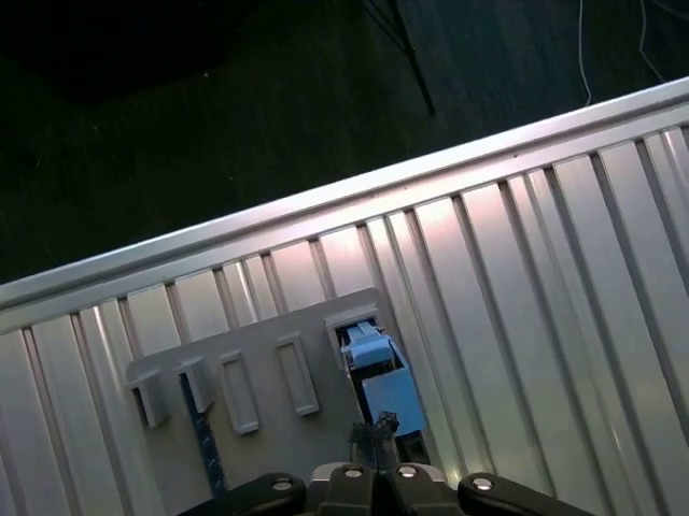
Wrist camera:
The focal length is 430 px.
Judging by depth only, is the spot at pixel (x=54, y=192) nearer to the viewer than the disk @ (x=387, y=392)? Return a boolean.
false

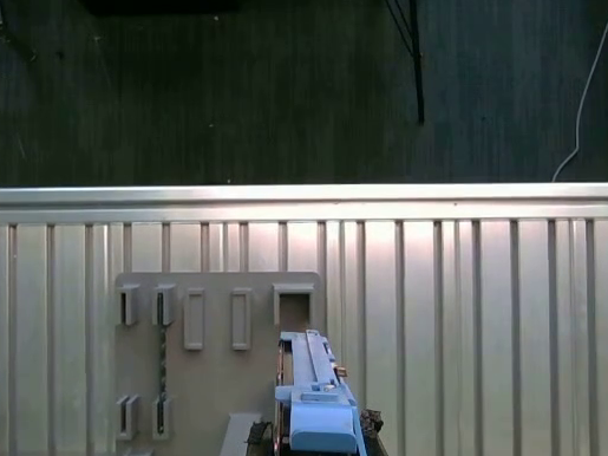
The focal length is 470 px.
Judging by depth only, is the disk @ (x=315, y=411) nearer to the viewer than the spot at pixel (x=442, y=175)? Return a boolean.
true

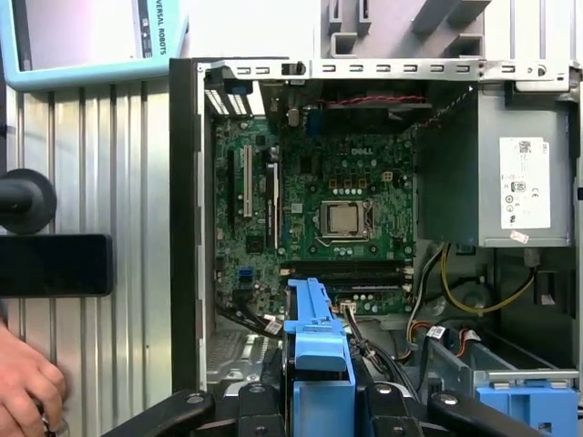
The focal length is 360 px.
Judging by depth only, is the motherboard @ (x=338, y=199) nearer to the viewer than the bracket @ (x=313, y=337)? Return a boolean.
false

